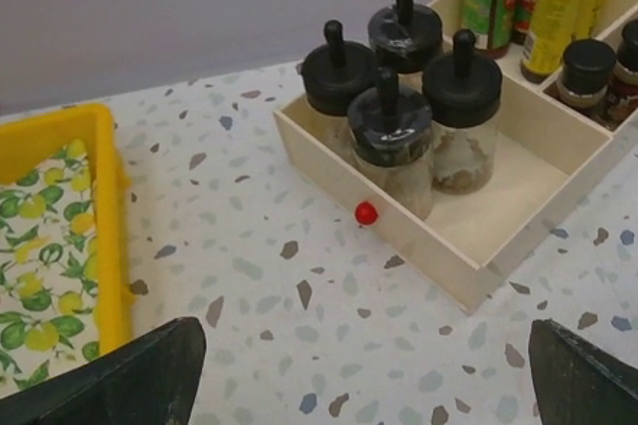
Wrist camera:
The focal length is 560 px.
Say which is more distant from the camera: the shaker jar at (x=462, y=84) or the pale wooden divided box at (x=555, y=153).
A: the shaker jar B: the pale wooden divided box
B
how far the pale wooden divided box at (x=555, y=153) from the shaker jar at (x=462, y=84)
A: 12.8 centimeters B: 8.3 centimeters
A
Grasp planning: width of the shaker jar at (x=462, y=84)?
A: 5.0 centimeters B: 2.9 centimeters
A
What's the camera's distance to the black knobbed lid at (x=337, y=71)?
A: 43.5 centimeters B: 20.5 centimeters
A
